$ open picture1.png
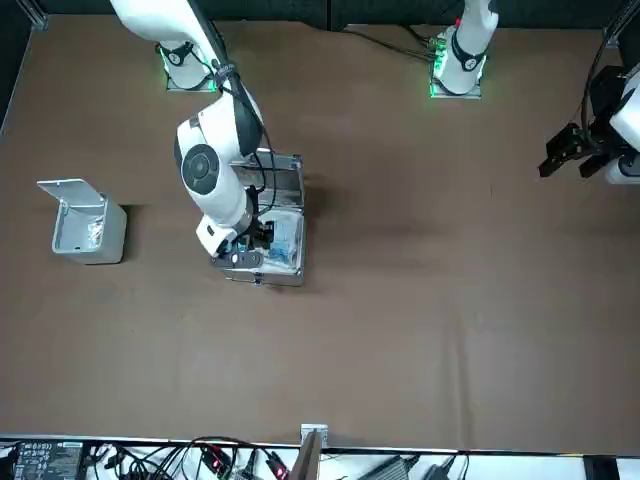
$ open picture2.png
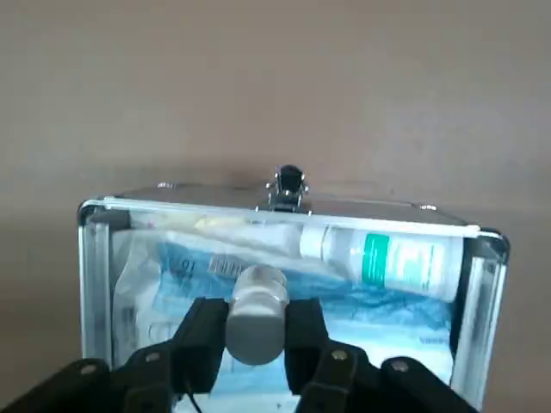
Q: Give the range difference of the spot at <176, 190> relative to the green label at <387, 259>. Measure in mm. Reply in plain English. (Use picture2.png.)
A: The spot at <176, 190> sits deeper in the scene than the green label at <387, 259>, by 68 mm.
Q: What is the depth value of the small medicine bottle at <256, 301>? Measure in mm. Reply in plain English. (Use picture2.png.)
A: From the lens, the small medicine bottle at <256, 301> is about 130 mm away.
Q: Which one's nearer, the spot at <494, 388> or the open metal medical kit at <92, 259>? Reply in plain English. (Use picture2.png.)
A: Between the spot at <494, 388> and the open metal medical kit at <92, 259>, the lens is nearest to the open metal medical kit at <92, 259>.
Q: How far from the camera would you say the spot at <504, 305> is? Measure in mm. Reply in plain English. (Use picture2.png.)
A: The spot at <504, 305> has a depth from the camera of 304 mm.
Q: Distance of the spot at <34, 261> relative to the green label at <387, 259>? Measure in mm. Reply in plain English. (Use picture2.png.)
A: A straight line from the green label at <387, 259> to the spot at <34, 261> would be 351 mm long.
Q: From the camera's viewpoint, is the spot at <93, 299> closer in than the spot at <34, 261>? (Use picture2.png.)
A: yep
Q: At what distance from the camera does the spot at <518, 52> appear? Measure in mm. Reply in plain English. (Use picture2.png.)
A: The spot at <518, 52> has a depth from the camera of 274 mm.
